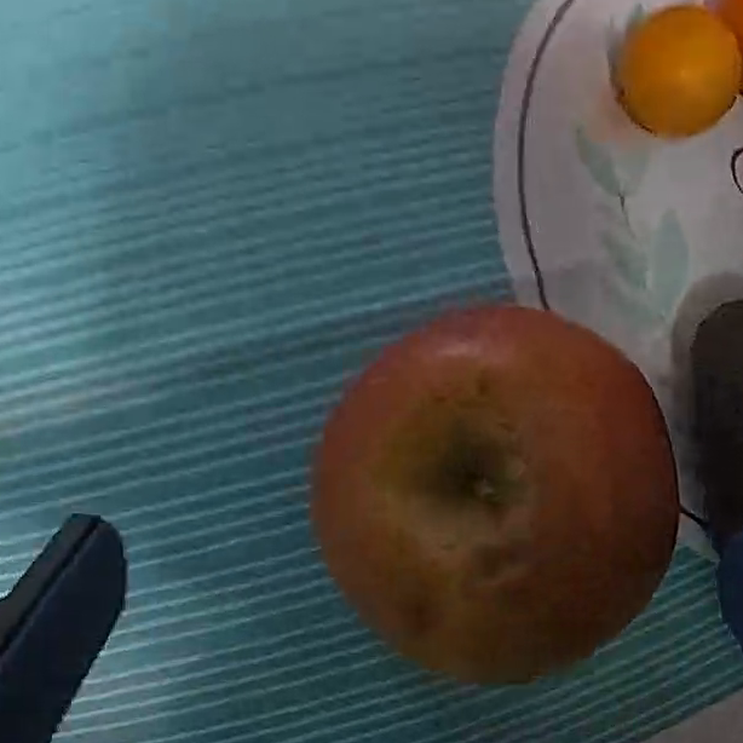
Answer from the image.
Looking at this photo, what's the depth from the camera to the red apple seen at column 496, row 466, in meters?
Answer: 0.108 m
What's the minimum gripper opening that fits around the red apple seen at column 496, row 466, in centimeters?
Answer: 6.0 cm
